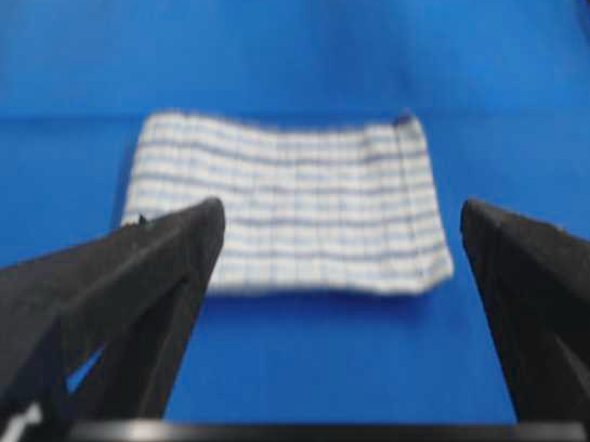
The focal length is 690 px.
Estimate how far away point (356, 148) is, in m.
0.453
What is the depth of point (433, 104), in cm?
50.2
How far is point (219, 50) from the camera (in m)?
0.532
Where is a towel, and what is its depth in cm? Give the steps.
Location: (330, 209)
Edge pixels: (126, 202), (438, 206)
Size in the image = sqrt((438 - 126)^2 + (206 - 202)^2) = 312 px
True size ≈ 18.4 cm
Depth = focal length * true size / size in the image = 690 * 18.4 / 312 = 40.7 cm
